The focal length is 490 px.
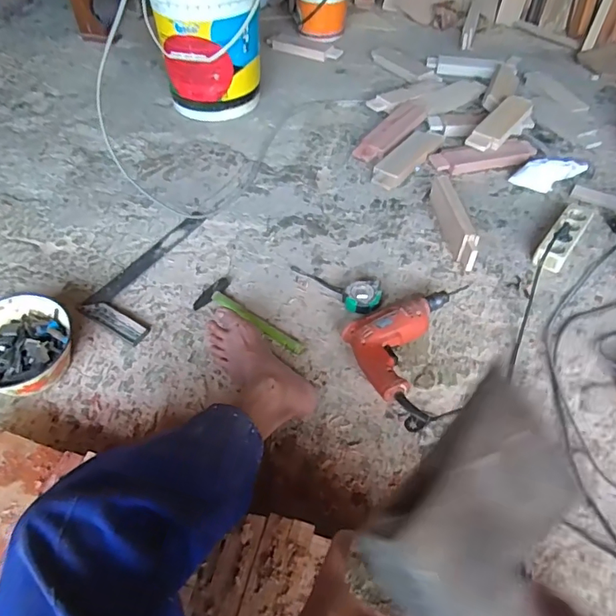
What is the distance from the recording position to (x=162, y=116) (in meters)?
1.457

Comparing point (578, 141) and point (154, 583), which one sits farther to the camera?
point (578, 141)

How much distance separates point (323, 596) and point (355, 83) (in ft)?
5.008

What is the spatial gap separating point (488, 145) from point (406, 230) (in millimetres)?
358

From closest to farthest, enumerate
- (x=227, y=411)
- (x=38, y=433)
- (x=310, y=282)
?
(x=227, y=411) < (x=38, y=433) < (x=310, y=282)

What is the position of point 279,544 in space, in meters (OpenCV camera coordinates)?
(-0.034, 0.272, 0.569)

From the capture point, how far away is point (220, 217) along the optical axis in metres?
1.130

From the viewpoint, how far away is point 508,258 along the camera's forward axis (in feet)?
3.455

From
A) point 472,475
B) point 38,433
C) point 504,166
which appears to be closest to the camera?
point 472,475

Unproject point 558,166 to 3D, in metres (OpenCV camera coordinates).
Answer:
(0.601, -0.343, 1.209)

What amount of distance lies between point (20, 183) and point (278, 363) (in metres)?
0.894

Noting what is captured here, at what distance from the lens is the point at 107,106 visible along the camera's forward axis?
1.463 meters

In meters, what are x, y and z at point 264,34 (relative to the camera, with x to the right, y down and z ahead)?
(-0.160, -1.006, 1.782)

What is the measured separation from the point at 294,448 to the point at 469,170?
0.841 meters

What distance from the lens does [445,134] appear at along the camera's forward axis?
134.7 centimetres

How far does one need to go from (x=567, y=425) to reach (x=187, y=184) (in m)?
0.962

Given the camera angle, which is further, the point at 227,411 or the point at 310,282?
the point at 310,282

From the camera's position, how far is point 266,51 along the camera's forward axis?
170.2cm

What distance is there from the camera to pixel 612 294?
993 mm

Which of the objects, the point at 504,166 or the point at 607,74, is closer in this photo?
the point at 504,166

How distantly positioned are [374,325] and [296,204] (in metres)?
0.435

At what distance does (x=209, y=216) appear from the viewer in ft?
3.718

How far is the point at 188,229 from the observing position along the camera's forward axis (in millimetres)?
1104
